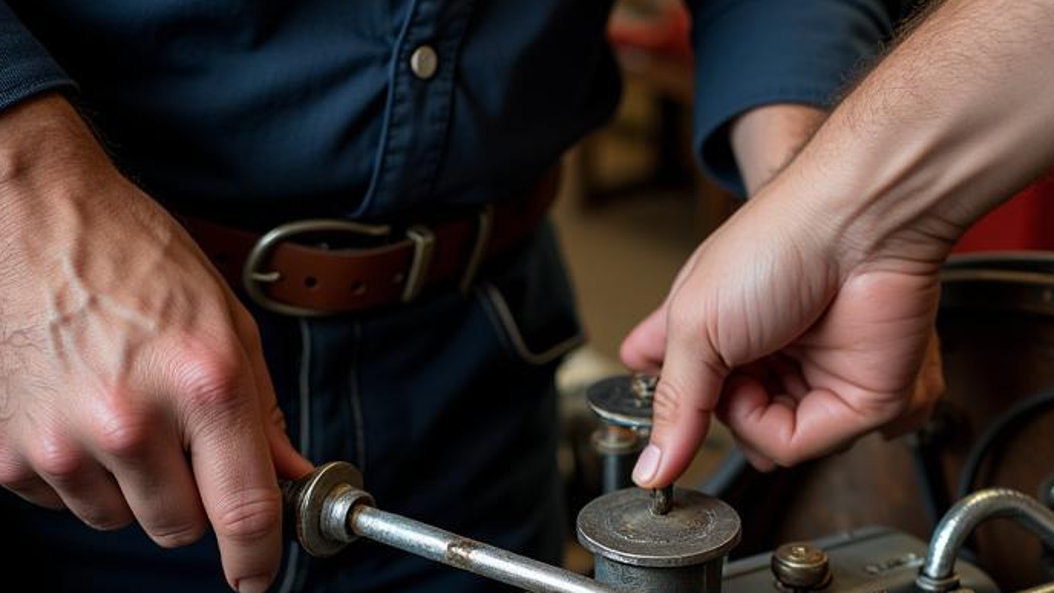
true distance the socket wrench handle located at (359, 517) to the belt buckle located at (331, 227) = 20 centimeters
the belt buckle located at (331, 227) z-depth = 94 centimeters
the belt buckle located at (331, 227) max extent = 8 centimeters
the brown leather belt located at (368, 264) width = 4 centimeters
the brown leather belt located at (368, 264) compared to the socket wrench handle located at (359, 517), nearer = the socket wrench handle
